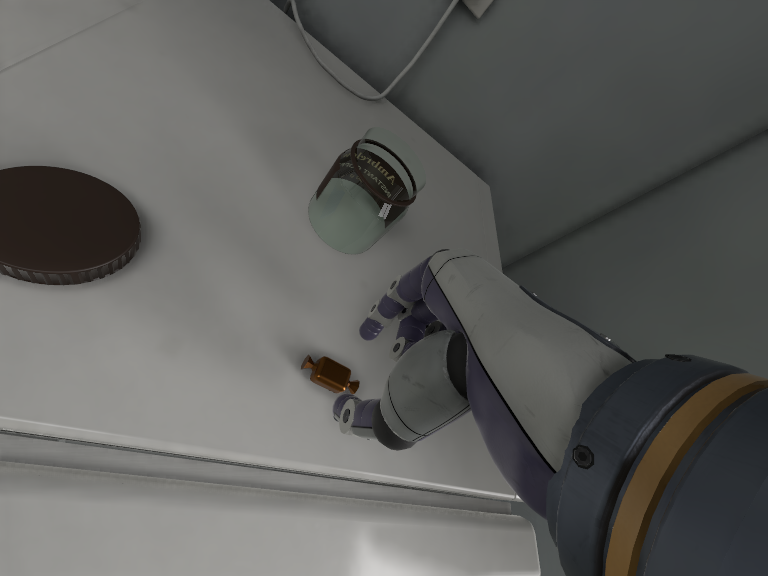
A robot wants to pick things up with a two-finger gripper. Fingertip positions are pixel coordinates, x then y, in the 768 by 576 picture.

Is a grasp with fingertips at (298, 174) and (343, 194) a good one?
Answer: Yes

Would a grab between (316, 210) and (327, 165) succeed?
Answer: Yes

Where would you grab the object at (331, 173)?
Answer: [[308, 179], [335, 192]]

